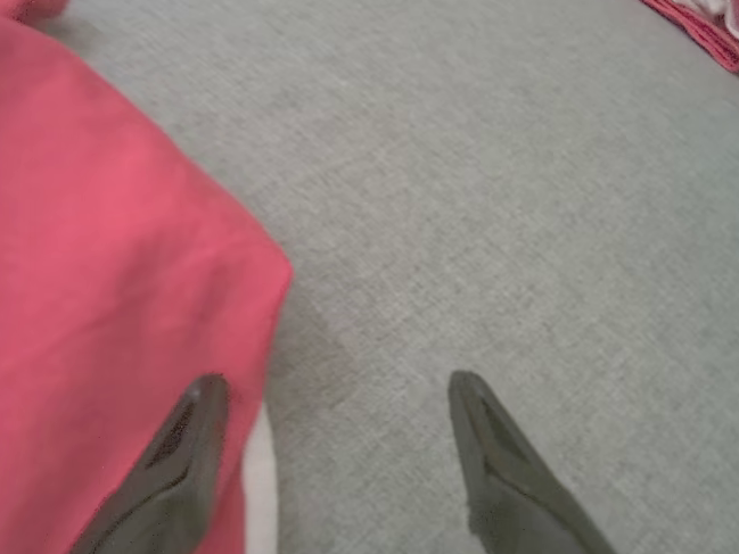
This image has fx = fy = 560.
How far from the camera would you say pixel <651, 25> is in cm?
Approx. 30.6 centimeters.

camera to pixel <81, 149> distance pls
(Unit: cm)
Approx. 11.1 centimeters.

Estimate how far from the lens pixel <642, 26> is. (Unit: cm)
Approx. 30.1 centimeters.

